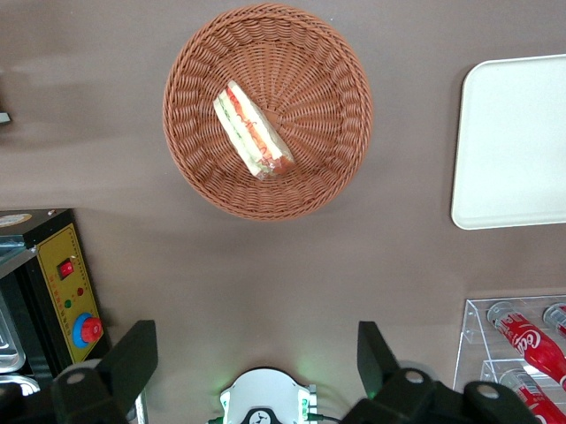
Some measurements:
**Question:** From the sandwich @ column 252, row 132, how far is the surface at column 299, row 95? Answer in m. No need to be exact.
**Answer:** Close to 0.11 metres.

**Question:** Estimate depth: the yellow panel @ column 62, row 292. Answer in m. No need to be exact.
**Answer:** 0.54 metres.

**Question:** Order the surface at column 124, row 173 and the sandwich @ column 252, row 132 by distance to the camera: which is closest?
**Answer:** The sandwich @ column 252, row 132 is nearer the lens.

